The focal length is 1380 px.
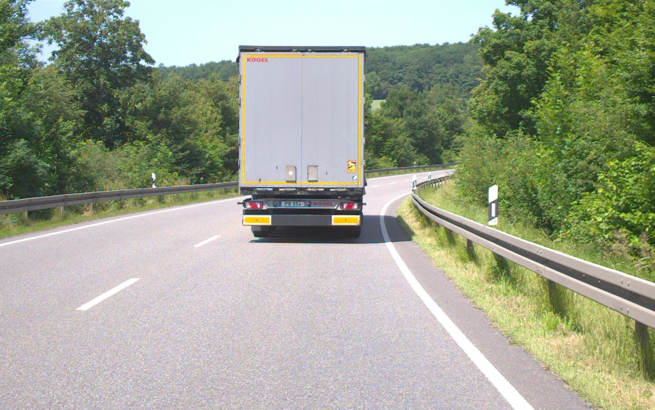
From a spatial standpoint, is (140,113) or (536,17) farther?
(140,113)

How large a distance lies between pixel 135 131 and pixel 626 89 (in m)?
51.8

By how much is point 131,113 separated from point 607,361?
65.1m

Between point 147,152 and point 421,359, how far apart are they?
6138 cm

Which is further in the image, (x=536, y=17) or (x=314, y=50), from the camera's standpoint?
(x=536, y=17)

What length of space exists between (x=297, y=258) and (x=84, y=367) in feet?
43.5

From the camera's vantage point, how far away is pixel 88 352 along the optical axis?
11369 millimetres

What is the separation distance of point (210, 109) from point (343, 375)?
216 feet

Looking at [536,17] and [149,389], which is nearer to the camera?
[149,389]

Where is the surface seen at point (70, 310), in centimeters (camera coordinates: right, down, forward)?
(-274, 112, 1463)

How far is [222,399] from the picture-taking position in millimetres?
9230

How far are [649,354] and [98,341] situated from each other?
4834 millimetres

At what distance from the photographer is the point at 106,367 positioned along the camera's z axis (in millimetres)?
10577

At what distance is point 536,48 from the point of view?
57647 mm

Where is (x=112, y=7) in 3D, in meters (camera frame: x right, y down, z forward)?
(-12.18, -11.10, 77.82)

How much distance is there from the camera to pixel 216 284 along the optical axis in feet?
59.8

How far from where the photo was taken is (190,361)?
430 inches

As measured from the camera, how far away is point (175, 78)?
7425cm

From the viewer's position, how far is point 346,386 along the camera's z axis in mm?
9782

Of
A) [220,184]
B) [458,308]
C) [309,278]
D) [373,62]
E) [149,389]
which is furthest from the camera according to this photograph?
[220,184]

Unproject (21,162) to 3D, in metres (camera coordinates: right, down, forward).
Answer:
(-8.63, -1.17, 38.59)

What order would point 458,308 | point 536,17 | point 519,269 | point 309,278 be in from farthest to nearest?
point 536,17 → point 309,278 → point 519,269 → point 458,308

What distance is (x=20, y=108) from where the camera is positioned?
39.2 meters
